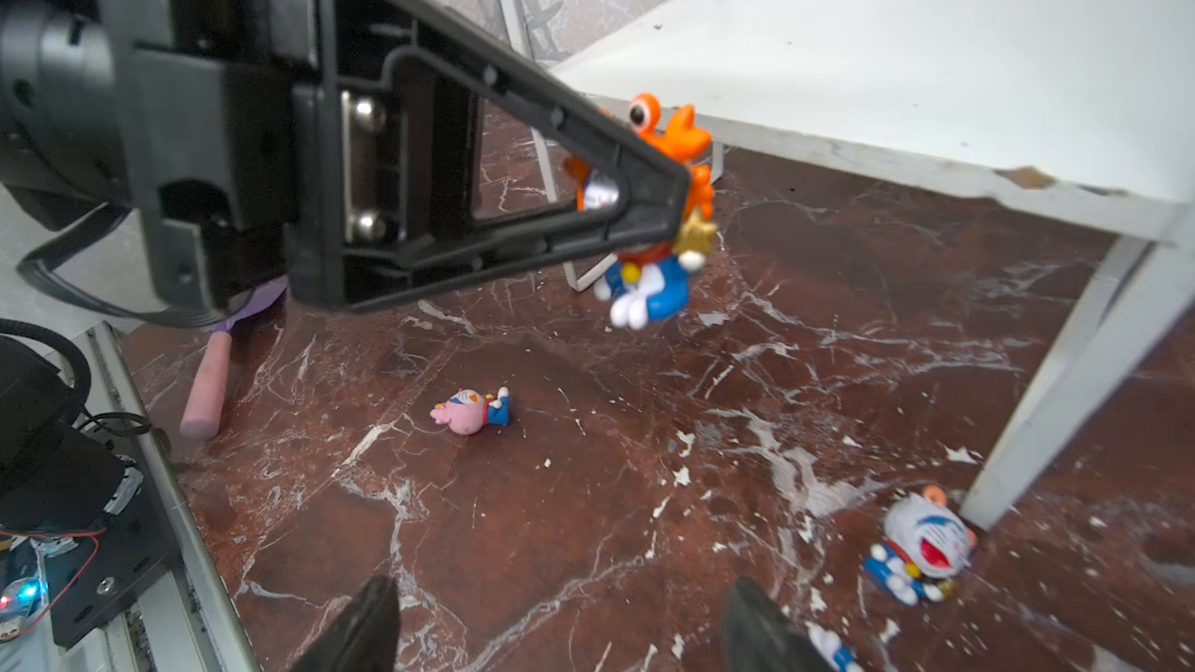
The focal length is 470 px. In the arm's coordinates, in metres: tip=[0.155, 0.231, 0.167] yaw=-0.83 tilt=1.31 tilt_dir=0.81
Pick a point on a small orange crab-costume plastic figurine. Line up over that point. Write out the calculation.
Small orange crab-costume plastic figurine: at (643, 283)
Where the gripper would land: below the picture
Offset right in the picture ≈ 0.030 m
Offset up in the picture ≈ 0.063 m
Picture right, in the arm's axes = (cos(yaw), sin(yaw)) = (cos(-0.83), sin(-0.83)) = (0.675, -0.738)
Picture up, in the arm's axes = (-sin(yaw), cos(yaw)) = (0.738, 0.675)
Move = offset right · picture right + offset up · picture up = 0.030 · (0.675, -0.738) + 0.063 · (0.738, 0.675) = (0.067, 0.020) m
New position = tip + move = (0.155, 0.231) + (0.067, 0.020) = (0.222, 0.251) m
Length of the move = √(0.067² + 0.020²) = 0.070 m
Lined up before the move (within 0.02 m)? 0.070 ≥ 0.02, so no
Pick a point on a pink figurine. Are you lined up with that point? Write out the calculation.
Pink figurine: at (470, 411)
Where the gripper would land: below the picture
Offset right in the picture ≈ -0.088 m
Offset up in the picture ≈ 0.162 m
Picture right, in the arm's axes = (cos(yaw), sin(yaw)) = (cos(-0.83), sin(-0.83)) = (0.675, -0.738)
Picture up, in the arm's axes = (-sin(yaw), cos(yaw)) = (0.738, 0.675)
Move = offset right · picture right + offset up · picture up = -0.088 · (0.675, -0.738) + 0.162 · (0.738, 0.675) = (0.060, 0.174) m
New position = tip + move = (0.155, 0.231) + (0.060, 0.174) = (0.215, 0.405) m
Length of the move = √(0.060² + 0.174²) = 0.184 m
Lined up (within 0.02 m)? 0.184 ≥ 0.02, so no
